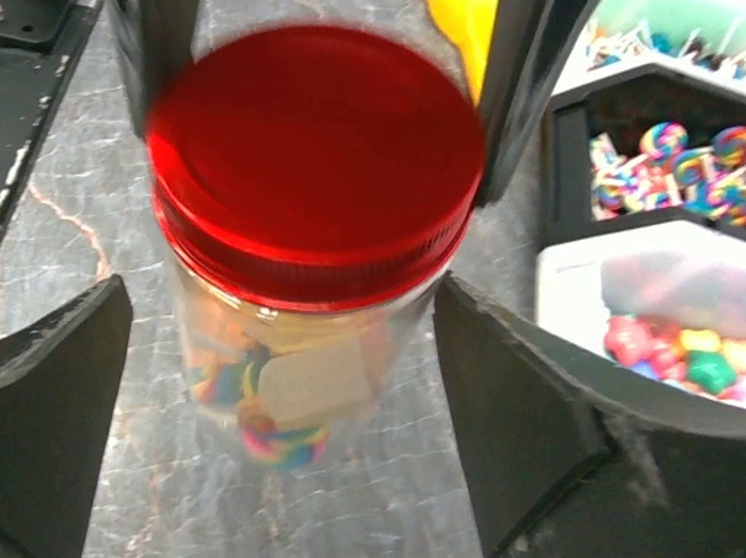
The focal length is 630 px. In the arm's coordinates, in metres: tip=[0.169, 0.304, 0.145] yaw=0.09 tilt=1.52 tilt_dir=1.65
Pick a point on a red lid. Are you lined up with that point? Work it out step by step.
Red lid: pixel (314, 135)
Where the gripper would land if lowered straight down: (281, 289)
Gap right in the picture ≈ -0.005 m (measured in the arm's xy plane; from this camera angle, the point appears right of the landing spot)
Gap up in the picture ≈ 0.004 m
Picture right, in the arm's axes = (cos(yaw), sin(yaw)) = (cos(0.09), sin(0.09)) = (0.996, 0.090)
Picture up, in the arm's axes = (-sin(yaw), cos(yaw)) = (-0.090, 0.996)
Move = gap right * picture right + gap up * picture up = -0.005 * (0.996, 0.090) + 0.004 * (-0.090, 0.996) = (-0.005, 0.004) m
Goal = tip + move = (0.169, 0.304) + (-0.005, 0.004) = (0.164, 0.308) m
Distance to move = sqrt((-0.005)^2 + 0.004^2) = 0.006 m
Lined up (within 0.02 m)? 0.006 < 0.02, so yes
